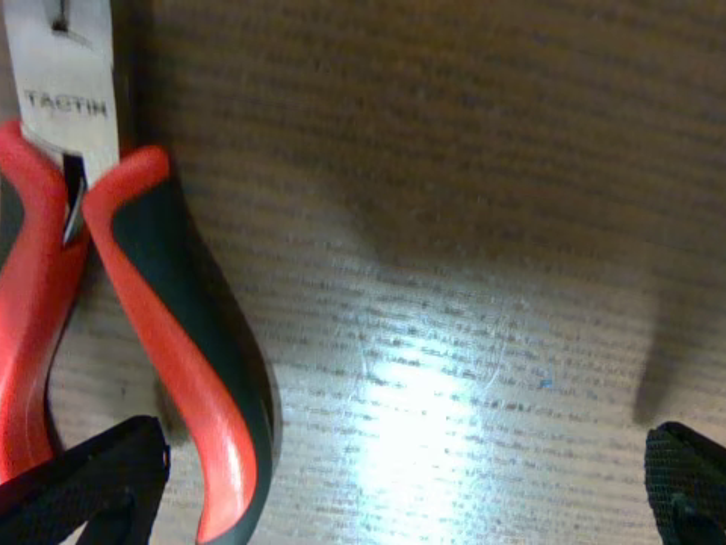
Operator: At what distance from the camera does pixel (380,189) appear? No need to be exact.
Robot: ~0.08 metres
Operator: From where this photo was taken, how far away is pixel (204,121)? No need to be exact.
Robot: ~0.08 metres
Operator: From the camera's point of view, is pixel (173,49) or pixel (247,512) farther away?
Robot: pixel (247,512)
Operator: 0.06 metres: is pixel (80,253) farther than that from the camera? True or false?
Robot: true
